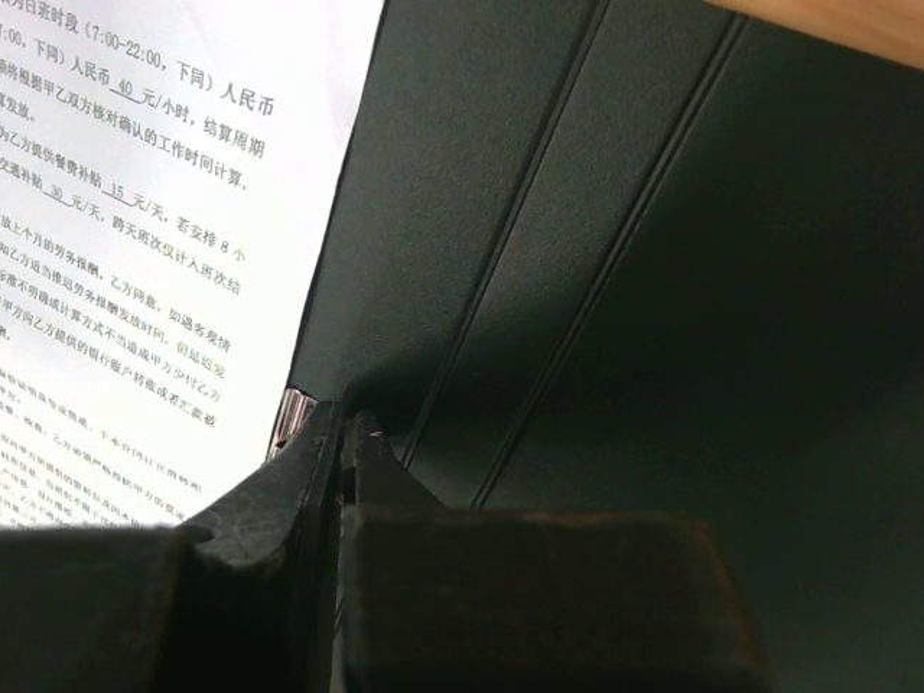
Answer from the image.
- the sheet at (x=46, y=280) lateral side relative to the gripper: Left.
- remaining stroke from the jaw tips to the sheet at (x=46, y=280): 2 inches.
